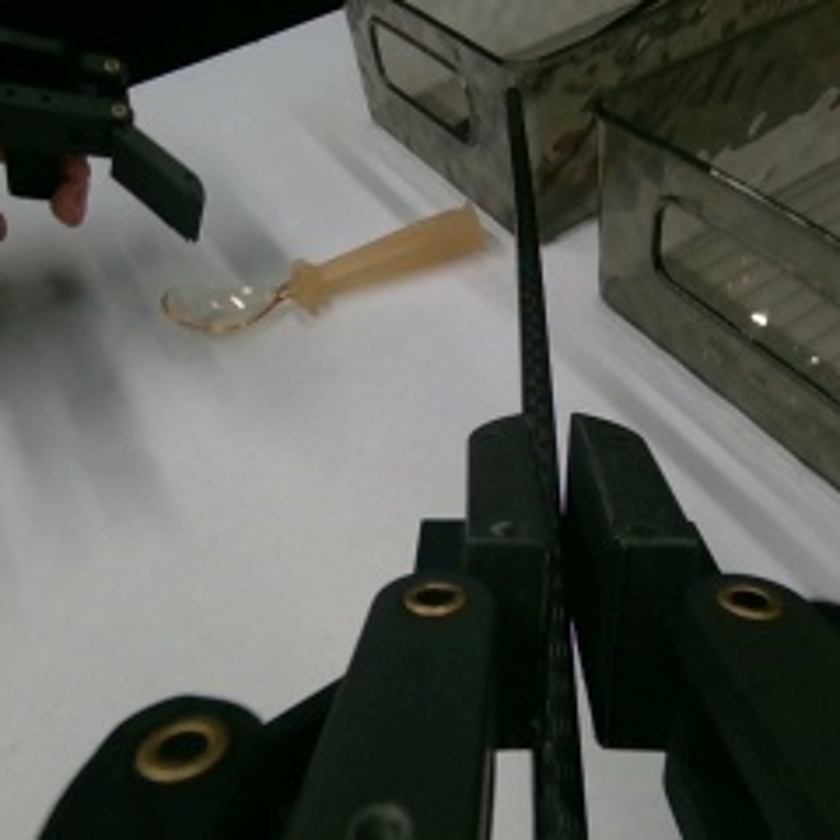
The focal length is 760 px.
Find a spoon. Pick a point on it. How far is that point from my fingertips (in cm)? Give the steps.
Where the fingertips would meet: pixel (531, 465), depth ≈ 11.2 cm
Spoon: pixel (218, 309), depth ≈ 31.3 cm
Forward = object depth - fingertip depth = 31.3 - 11.2 = 20.1 cm
Right of the fingertips ≈ -11.3 cm
Down from the fingertips ≈ -5.2 cm
Total distance = √(forward² + right² + down²) = √(20.1² + (-11.3)² + (-5.2)²) = 23.6 cm
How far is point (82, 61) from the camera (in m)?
0.271
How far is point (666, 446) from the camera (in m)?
0.240
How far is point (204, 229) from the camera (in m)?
0.354
